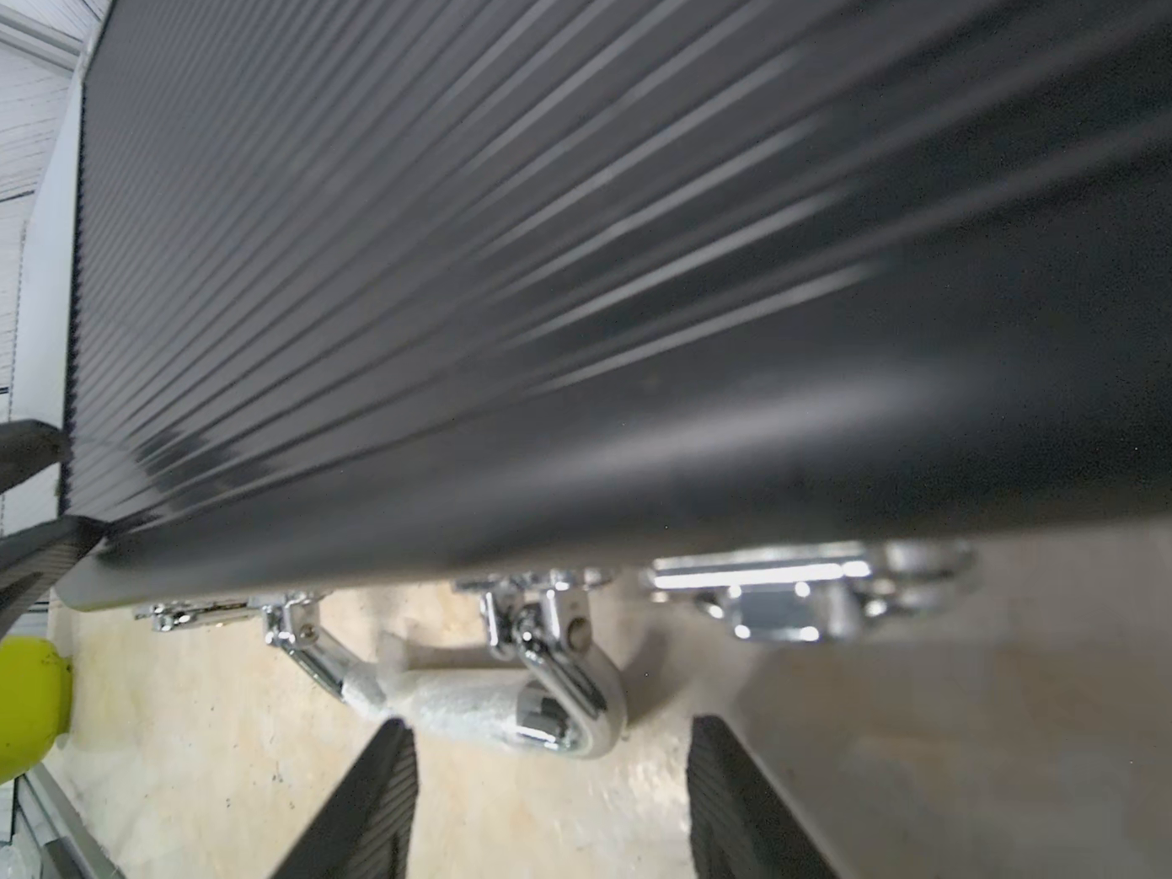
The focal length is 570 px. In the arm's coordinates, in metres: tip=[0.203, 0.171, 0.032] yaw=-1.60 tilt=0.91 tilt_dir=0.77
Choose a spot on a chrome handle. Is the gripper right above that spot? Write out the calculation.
Chrome handle: pixel (495, 698)
Where the gripper would land: (607, 707)
Gap right in the image ≈ -0.030 m
Gap up in the image ≈ -0.006 m
Image right, in the arm's axes = (cos(yaw), sin(yaw)) = (cos(-1.60), sin(-1.60)) = (-0.029, -1.000)
Image up, in the arm's axes = (-sin(yaw), cos(yaw)) = (1.000, -0.029)
Move = gap right × image right + gap up × image up = -0.030 × (-0.029, -1.000) + (-0.006) × (1.000, -0.029) = (-0.005, 0.030) m
Goal = tip + move = (0.203, 0.171) + (-0.005, 0.030) = (0.198, 0.201) m
Distance to move = √((-0.005)² + 0.030²) = 0.030 m
Lined up (within 0.02 m)? 0.030 ≥ 0.02, so no
